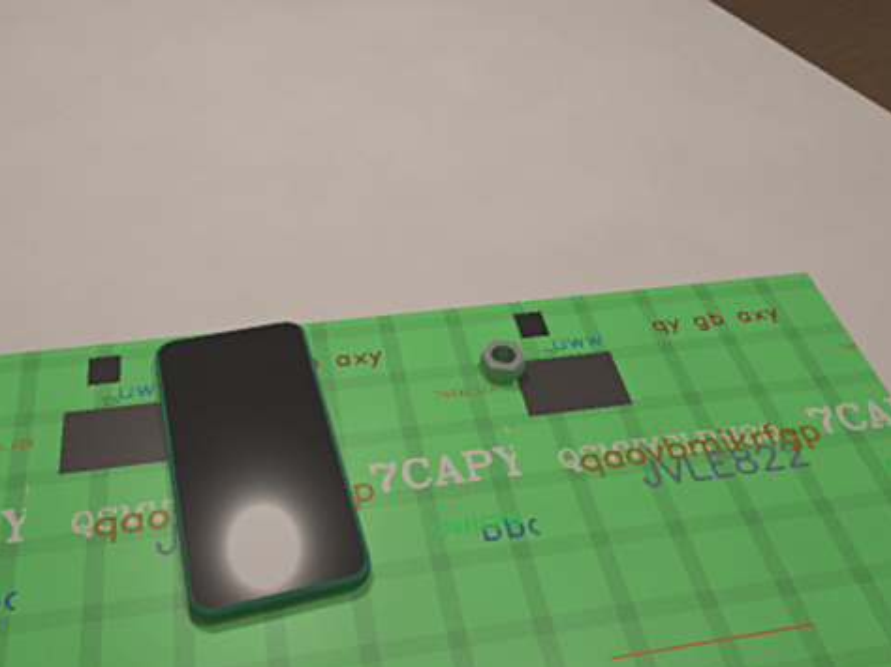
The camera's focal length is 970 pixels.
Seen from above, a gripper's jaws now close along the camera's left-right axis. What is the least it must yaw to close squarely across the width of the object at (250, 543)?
~20°.

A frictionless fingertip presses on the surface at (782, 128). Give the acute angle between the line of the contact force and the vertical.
~0°.

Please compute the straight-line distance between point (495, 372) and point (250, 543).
~5.7 inches.

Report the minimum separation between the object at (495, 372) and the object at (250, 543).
~3.1 inches.

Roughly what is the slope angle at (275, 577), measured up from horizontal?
~0°.

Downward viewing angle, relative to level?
~45°.

